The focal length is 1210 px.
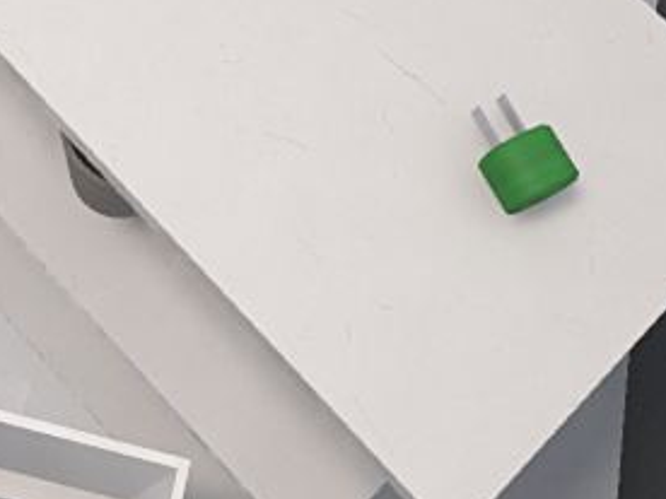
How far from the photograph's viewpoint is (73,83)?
46.5 cm

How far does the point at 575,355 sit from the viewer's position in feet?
1.616

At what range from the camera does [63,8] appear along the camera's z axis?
0.473 m

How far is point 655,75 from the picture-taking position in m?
0.540

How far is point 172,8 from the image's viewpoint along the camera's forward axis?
1.596 ft
